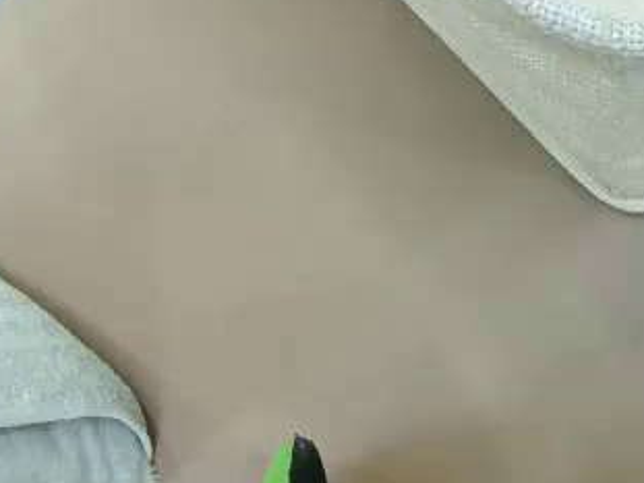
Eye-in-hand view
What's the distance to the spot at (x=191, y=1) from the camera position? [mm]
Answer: Seen from the camera, the spot at (x=191, y=1) lies at a depth of 298 mm.
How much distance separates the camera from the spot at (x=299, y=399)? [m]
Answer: The spot at (x=299, y=399) has a depth from the camera of 0.266 m.
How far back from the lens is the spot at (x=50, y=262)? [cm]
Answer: In this image, the depth of the spot at (x=50, y=262) is roughly 31.6 cm.
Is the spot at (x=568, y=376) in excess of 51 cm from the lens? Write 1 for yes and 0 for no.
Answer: 0
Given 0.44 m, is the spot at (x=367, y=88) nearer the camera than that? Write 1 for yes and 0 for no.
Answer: 1
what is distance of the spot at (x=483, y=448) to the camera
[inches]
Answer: The camera sees the spot at (x=483, y=448) at a depth of 9.4 in.
